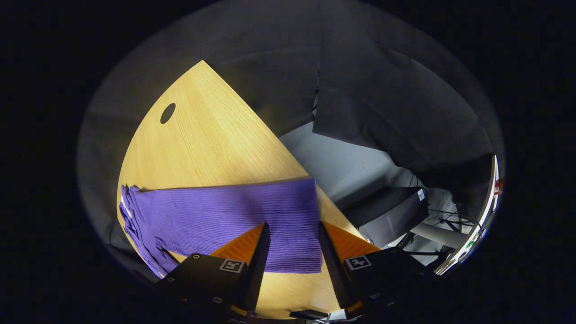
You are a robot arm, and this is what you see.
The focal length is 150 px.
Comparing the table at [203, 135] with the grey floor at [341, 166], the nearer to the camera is the table.
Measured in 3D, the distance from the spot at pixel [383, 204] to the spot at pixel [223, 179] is 25.4 inches.
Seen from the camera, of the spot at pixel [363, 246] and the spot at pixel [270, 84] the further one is the spot at pixel [270, 84].
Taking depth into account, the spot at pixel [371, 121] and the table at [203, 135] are 29.5 inches apart.
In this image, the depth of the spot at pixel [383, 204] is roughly 20.8 inches.
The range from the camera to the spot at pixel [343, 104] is 25.7 inches.
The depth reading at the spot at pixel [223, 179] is 6.6 inches.
